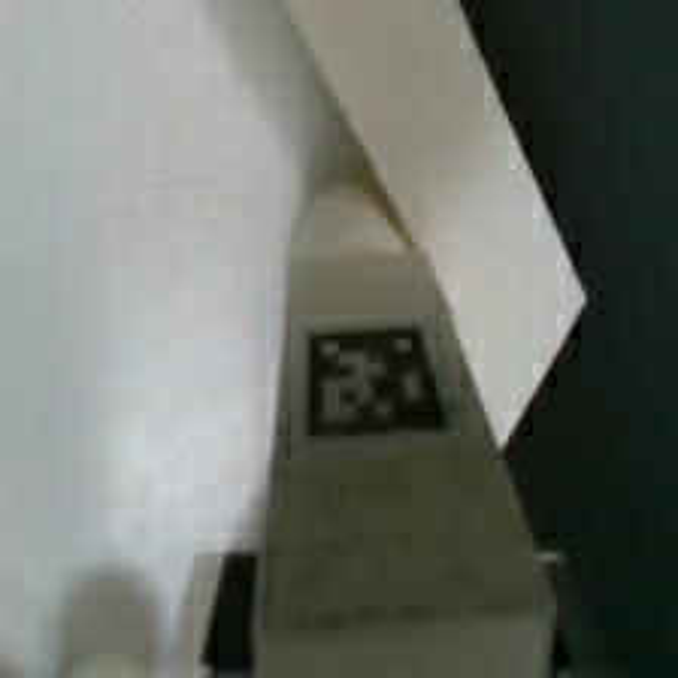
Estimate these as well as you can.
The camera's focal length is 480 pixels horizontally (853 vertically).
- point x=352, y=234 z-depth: 11.3cm.
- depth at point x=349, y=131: 13.3cm.
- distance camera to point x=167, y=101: 12.3cm.
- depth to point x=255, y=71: 12.5cm.
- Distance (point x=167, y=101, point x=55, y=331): 4.7cm.
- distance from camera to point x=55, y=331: 13.0cm.
